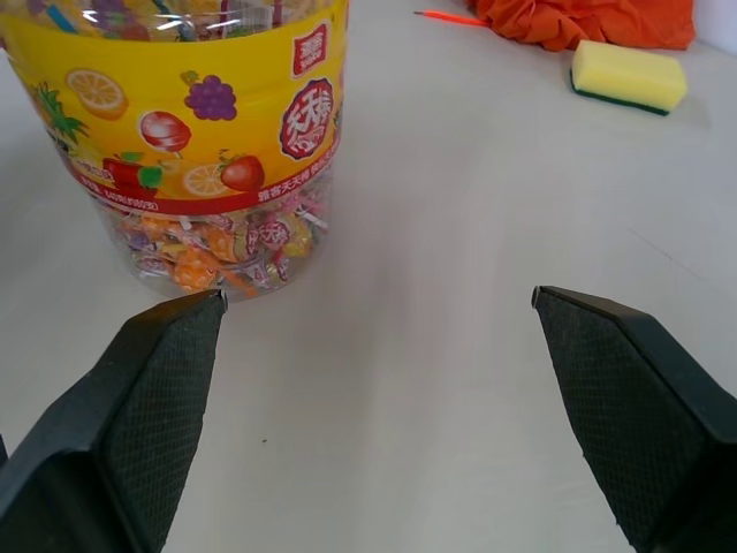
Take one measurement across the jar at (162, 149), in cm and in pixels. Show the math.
Physical size ≈ 12.1 cm
Edges: (57, 149), (336, 149)
Size in the image = 336 − 57 = 279 px
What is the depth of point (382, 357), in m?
0.240
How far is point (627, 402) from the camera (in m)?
0.070
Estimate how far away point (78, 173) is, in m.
0.197
